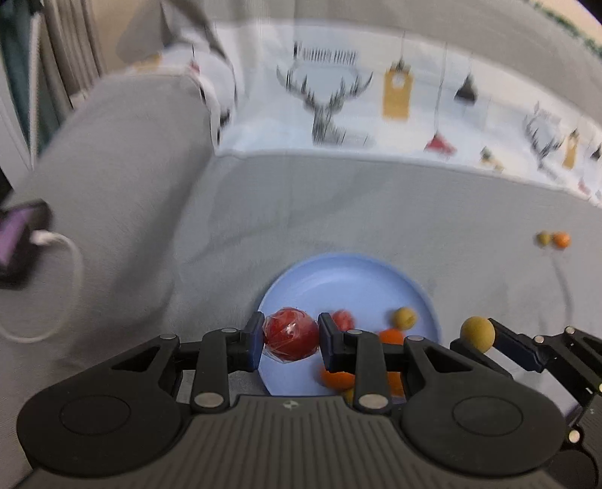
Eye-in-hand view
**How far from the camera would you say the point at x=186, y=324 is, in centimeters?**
28.0 centimeters

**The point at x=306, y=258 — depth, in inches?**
13.4 inches

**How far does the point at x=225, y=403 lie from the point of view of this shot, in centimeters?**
6.0 centimeters

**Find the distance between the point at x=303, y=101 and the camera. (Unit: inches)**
19.9 inches

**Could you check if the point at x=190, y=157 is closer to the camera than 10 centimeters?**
no

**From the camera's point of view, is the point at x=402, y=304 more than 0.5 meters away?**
no

